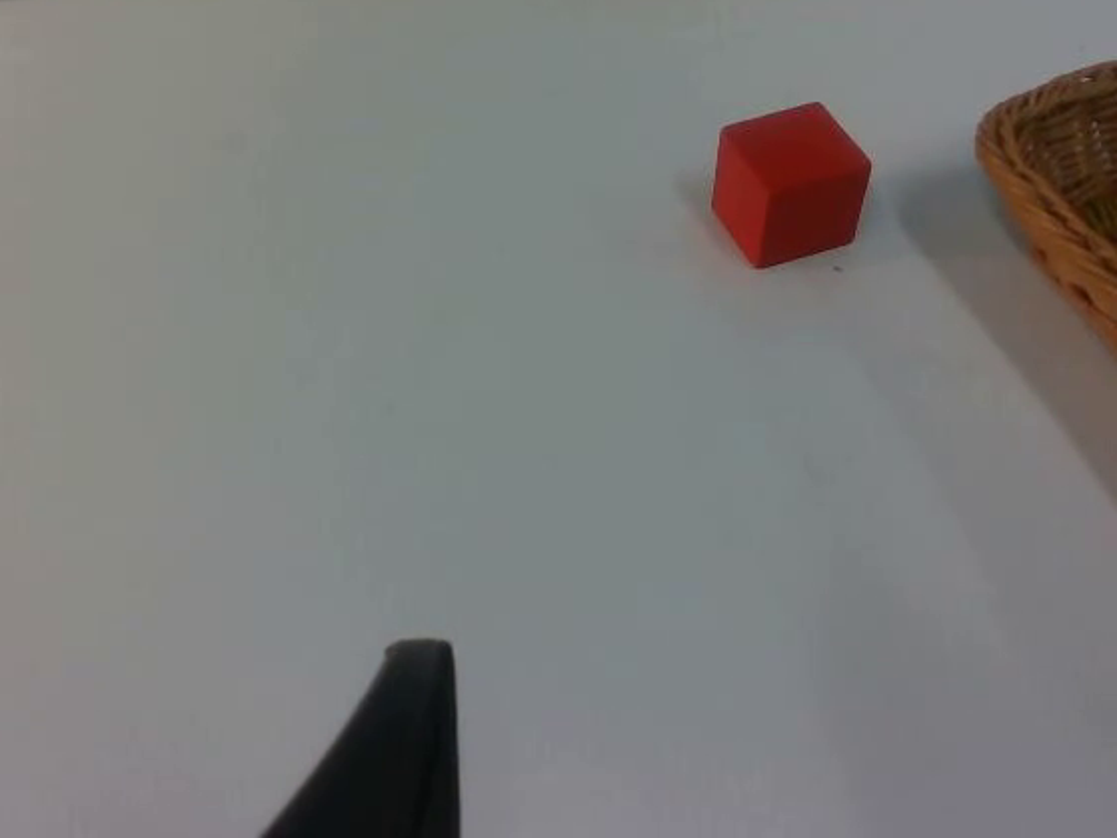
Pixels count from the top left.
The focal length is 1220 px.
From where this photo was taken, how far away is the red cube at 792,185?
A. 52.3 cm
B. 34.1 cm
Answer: A. 52.3 cm
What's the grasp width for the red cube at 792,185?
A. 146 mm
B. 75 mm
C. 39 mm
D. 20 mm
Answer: B. 75 mm
